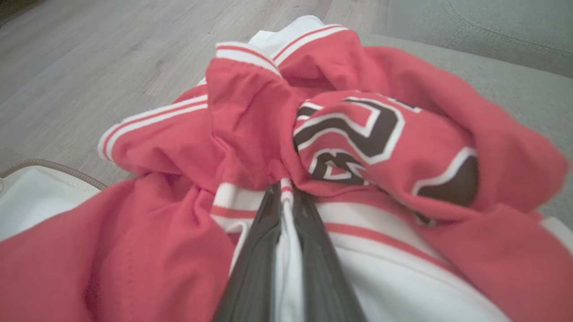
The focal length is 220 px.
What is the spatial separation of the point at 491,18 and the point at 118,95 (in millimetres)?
939

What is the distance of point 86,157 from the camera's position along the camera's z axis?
1.894ft

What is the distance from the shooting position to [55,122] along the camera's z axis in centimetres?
64.1

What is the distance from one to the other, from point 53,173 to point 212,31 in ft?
2.579

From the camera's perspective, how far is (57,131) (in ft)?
2.047

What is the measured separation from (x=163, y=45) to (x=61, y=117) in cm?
44.0

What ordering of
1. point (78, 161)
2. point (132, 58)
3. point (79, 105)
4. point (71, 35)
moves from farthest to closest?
1. point (71, 35)
2. point (132, 58)
3. point (79, 105)
4. point (78, 161)

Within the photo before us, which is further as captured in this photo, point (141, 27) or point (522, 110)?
point (141, 27)

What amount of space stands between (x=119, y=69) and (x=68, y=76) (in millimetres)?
192

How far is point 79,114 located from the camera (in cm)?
65.7

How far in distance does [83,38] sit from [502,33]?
1.363 metres

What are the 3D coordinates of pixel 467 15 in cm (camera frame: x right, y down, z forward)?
(27.8, -23.8, 31.9)

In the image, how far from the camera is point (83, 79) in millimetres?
743

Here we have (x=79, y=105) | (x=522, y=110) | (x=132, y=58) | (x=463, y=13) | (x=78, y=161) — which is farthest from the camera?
(x=132, y=58)

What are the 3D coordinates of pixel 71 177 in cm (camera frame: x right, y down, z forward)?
(-38.1, 1.2, 37.3)

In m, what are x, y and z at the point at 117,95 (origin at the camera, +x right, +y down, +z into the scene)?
(-0.555, -0.249, 0.700)

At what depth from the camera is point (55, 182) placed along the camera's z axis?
40.9 centimetres

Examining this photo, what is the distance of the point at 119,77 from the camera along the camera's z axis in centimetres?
74.4

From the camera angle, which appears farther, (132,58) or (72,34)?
(72,34)

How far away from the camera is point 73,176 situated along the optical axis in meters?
0.364

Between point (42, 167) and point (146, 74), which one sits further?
point (146, 74)

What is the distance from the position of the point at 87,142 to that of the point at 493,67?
856mm

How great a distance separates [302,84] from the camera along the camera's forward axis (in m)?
0.128
